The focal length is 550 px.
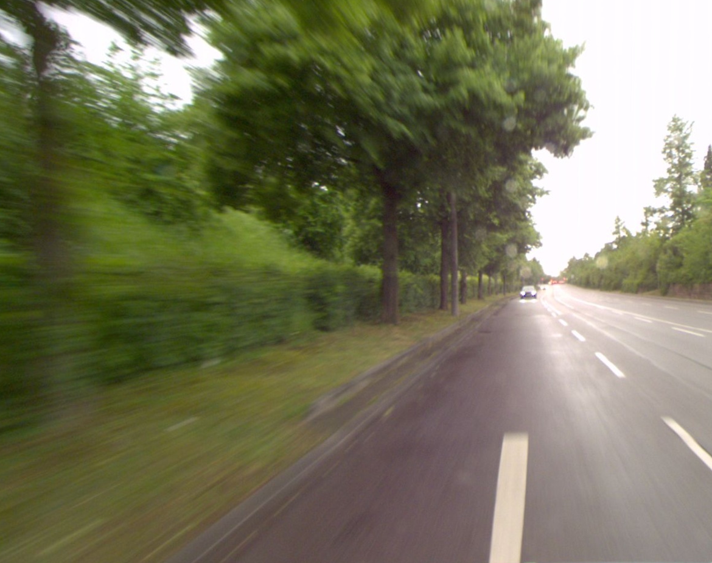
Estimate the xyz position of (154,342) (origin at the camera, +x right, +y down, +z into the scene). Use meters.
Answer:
(-1.96, 0.66, 6.86)

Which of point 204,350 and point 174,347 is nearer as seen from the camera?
point 174,347

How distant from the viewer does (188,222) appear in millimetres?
21372

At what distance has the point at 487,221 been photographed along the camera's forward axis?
78.8 feet

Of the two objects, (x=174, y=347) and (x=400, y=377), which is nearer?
(x=174, y=347)

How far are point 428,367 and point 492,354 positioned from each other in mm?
2860

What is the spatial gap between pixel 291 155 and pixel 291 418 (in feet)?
29.6

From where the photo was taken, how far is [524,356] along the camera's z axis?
12.5m

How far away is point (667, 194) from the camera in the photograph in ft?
163

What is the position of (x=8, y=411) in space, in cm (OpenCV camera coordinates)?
(-258, 104, 550)

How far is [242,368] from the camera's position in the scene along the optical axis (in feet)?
28.3

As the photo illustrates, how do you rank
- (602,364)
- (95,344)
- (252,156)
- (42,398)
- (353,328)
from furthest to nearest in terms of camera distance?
1. (353,328)
2. (252,156)
3. (602,364)
4. (95,344)
5. (42,398)

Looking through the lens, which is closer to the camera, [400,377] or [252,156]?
[400,377]

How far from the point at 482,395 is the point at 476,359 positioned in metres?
4.09

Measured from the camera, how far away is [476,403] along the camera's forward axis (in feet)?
25.3

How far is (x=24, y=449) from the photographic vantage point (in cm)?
466

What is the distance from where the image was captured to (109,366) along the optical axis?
625 centimetres

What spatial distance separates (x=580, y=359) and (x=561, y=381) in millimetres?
2635

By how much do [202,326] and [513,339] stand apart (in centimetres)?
1059

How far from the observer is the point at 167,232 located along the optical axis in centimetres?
1933

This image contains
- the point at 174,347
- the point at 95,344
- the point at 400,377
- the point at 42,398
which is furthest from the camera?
the point at 400,377

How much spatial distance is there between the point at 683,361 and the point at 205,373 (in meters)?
8.50

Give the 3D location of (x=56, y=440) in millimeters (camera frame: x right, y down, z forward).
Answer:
(-1966, 1129, 4779)
